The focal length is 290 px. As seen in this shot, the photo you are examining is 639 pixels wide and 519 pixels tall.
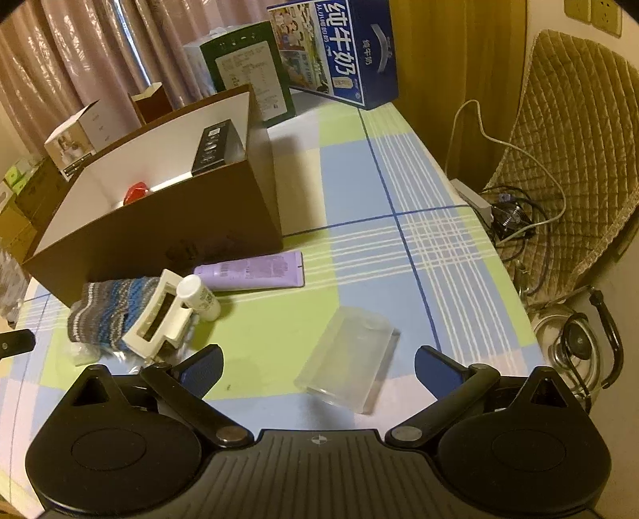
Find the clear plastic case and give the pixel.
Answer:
(350,361)

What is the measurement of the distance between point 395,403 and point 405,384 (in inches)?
0.66

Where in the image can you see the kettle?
[575, 351]

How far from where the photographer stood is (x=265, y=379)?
0.24 m

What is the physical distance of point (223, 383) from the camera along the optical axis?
241 mm

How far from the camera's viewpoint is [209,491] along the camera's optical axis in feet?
0.13

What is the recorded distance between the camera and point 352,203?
13.40 inches

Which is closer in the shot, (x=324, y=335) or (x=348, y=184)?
(x=324, y=335)

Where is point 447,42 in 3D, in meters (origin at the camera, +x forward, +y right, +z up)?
(0.491, 0.301, 0.549)

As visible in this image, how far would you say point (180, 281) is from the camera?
0.27 m

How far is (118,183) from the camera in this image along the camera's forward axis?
43.6 centimetres

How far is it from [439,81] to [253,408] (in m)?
0.77

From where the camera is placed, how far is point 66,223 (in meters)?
0.34

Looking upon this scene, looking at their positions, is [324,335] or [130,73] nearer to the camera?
[324,335]

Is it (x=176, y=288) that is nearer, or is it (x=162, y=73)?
(x=176, y=288)

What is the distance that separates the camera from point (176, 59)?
3.356 feet

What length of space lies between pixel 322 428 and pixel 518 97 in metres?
0.93

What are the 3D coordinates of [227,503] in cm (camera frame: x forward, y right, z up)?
(3.7, -1.5, -3.7)

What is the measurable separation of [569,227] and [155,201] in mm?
755
